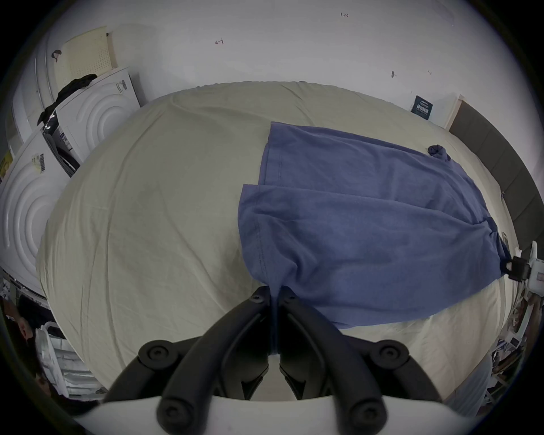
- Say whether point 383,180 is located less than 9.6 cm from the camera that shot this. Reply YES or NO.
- NO
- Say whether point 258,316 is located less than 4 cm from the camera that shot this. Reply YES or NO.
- NO
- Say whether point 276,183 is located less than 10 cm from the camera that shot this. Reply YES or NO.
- NO
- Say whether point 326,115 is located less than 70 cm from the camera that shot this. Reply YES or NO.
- YES
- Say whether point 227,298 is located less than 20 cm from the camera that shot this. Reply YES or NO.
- YES
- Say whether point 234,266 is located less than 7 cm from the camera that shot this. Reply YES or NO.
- NO
